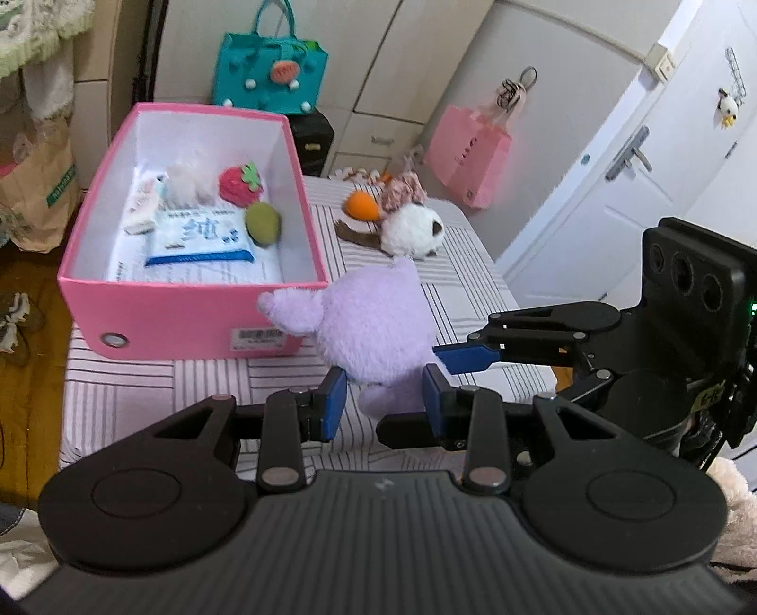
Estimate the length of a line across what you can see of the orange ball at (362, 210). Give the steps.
True size: about 4.2 cm
Opposite edges: (355, 220), (373, 196)
Size in pixels = sqrt((373 - 355)^2 + (220 - 196)^2) = 30 px
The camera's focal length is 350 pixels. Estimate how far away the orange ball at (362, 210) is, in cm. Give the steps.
Distance = focal length * true size / size in pixels = 350 * 4.2 / 30 = 49.0 cm
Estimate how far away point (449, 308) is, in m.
0.47
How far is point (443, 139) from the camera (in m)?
1.15
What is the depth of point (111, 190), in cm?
26.9
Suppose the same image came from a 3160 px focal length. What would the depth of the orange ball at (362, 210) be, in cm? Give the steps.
Distance = focal length * true size / size in pixels = 3160 * 4.2 / 30 = 442.4 cm
